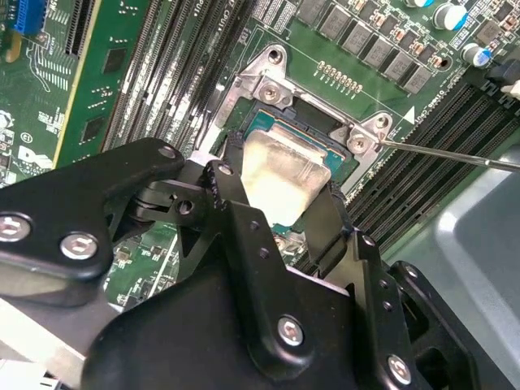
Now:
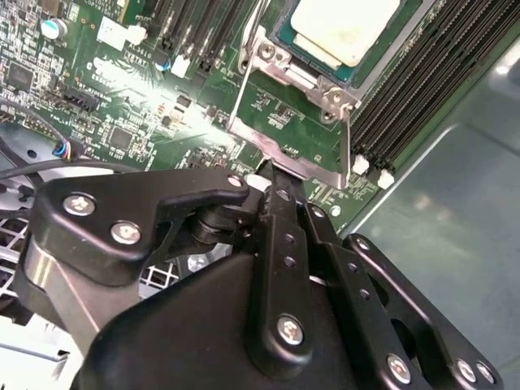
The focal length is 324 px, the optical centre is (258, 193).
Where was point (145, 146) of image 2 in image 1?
hidden
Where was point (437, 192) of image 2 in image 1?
hidden
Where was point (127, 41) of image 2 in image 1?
hidden
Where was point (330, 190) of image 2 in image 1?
hidden
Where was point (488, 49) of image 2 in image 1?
[433, 203]
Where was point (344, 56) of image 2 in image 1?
[278, 218]
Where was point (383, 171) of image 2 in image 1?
hidden
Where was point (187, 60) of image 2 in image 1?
hidden
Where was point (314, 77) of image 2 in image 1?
hidden
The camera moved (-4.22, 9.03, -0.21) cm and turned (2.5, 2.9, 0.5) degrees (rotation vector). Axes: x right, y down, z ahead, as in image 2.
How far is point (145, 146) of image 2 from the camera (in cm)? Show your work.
Match in image 1: hidden, so can't triangulate
Depth: about 19.6 cm
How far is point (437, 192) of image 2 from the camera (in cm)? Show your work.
Match in image 1: hidden, so can't triangulate
Depth: about 17.9 cm
